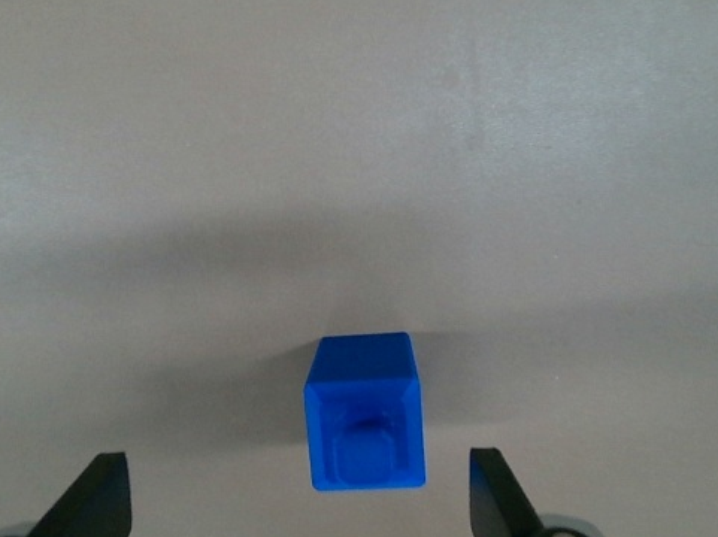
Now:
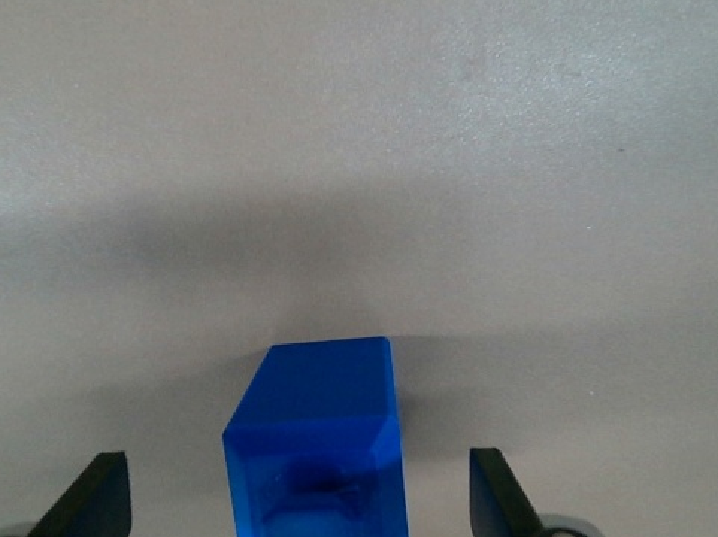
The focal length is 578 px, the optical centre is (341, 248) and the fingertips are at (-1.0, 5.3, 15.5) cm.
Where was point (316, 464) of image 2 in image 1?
[367, 407]
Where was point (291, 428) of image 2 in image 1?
[347, 386]
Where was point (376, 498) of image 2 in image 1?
[405, 432]
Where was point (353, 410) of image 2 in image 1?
[390, 375]
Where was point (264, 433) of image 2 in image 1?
[332, 388]
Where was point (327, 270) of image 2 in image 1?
[361, 282]
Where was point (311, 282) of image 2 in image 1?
[345, 290]
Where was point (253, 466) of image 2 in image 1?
[324, 408]
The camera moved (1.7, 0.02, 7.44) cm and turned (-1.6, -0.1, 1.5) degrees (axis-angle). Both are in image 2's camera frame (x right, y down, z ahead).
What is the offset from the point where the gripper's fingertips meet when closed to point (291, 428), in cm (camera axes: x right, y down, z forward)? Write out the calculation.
Match in image 1: (347, 386)
Lens distortion: small
With the camera's turn undone = (347, 386) rotated by (1.6, 0.1, -1.5) degrees = (351, 369)
Shift in x = 351 - 291 = 60 px
Pixels from centre = 351 - 341 = 10 px
Depth = (focal length * move right - pixels from centre * move ahead) / shift = (578 * 1.7 - 10 * 7.44) / 60 = (982.6 - 74.4) / 60 = 908.2 / 60 = 15.1 cm
Right of the camera = (x - centre x) * depth / focal length = (291 - 341) * 15.1 / 578 = -1.3 cm
Down from the camera = (y - centre y) * depth / focal length = (428 - 248) * 15.1 / 578 = 4.7 cm
From the fingertips = (right, down, depth) - fingertips = (-1.3, 4.7, 15.1) - (-1.0, 5.3, 15.5) = (-0.3, -0.6, -0.4) cm
Would closing now pinch that exact spot? yes
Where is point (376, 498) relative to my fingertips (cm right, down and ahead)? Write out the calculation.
Match in image 1: (405, 432)
Lens distortion: small
With the camera's turn undone = (405, 432) rotated by (1.6, 0.1, -1.5) degrees = (410, 413)
Shift in y = 413 - 498 = -85 px
Pixels from centre = 413 - 248 = 165 px
Depth = (focal length * move down - pixels from centre * move ahead) / shift = (578 * 0.02 - 165 * 7.44) / (-85) = (11.56 - 1227.6) / (-85) = -1216.04 / (-85) = 14.3 cm
Right of the camera = (x - centre x) * depth / focal length = (376 - 341) * 14.3 / 578 = 0.9 cm
Down from the camera = (y - centre y) * depth / focal length = (498 - 248) * 14.3 / 578 = 6.2 cm
From the fingertips = (right, down, depth) - fingertips = (0.9, 6.2, 14.3) - (-1.0, 5.3, 15.5) = (1.9, 0.9, -1.2) cm
Would closing now pinch that exact spot? yes
